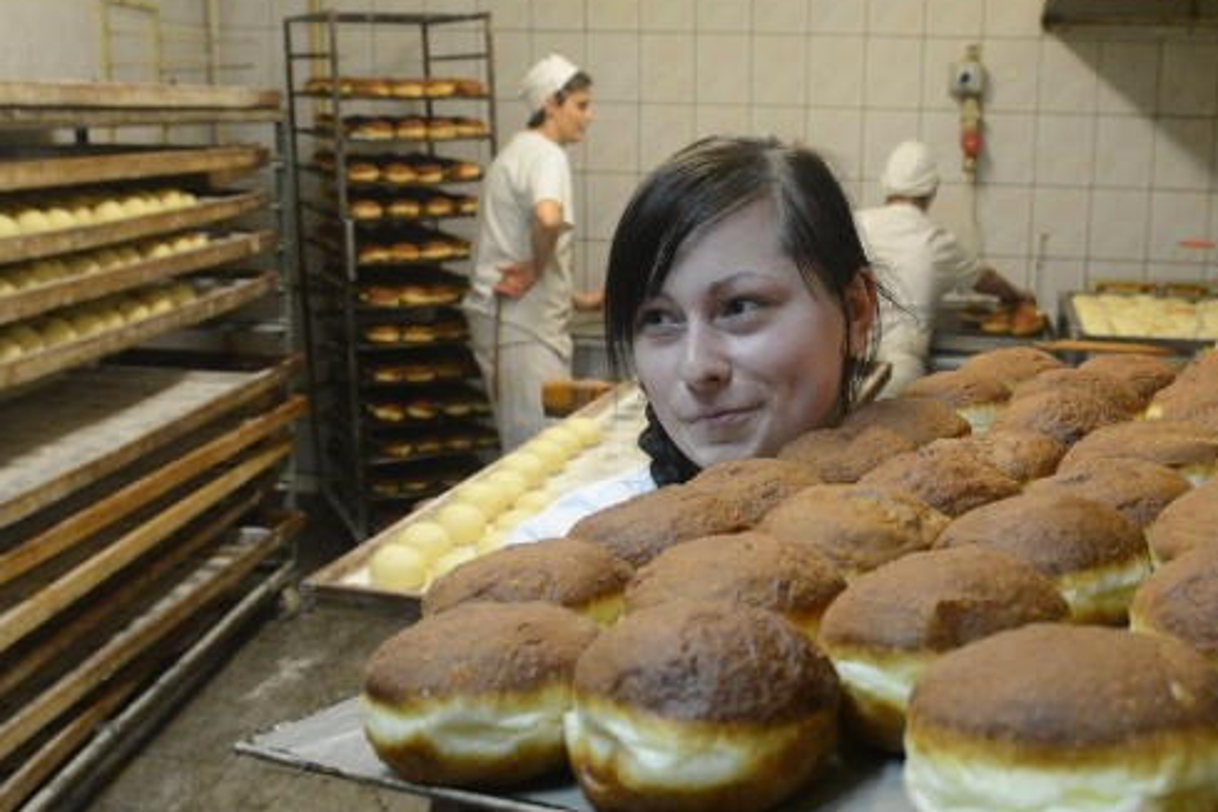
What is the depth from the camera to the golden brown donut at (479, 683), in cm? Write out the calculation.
Edges: (359, 695), (572, 695)
Real size parallel to the image plane ≈ 11.1 cm
Apparent size = 572 − 359 = 213 px
Focal length ≈ 1360 px
Depth = focal length × real size / apparent size = 1360 × 11.1 / 213 = 70.9 cm
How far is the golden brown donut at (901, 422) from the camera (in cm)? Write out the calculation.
Edges: (861, 407), (967, 434)
Real size parallel to the image plane ≈ 9.7 cm
Apparent size = √((967 − 861)² + (434 − 407)²) = 109 px
Depth = focal length × real size / apparent size = 1360 × 9.7 / 109 = 121.0 cm
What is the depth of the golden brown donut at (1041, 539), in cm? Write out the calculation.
Edges: (947, 526), (1125, 623)
Real size parallel to the image plane ≈ 12.7 cm
Apparent size = √((1125 − 947)² + (623 − 526)²) = 203 px
Depth = focal length × real size / apparent size = 1360 × 12.7 / 203 = 85.1 cm
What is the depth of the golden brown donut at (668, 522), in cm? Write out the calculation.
Edges: (566, 535), (747, 523)
Real size parallel to the image plane ≈ 12.3 cm
Apparent size = √((747 − 566)² + (535 − 523)²) = 181 px
Depth = focal length × real size / apparent size = 1360 × 12.3 / 181 = 92.4 cm
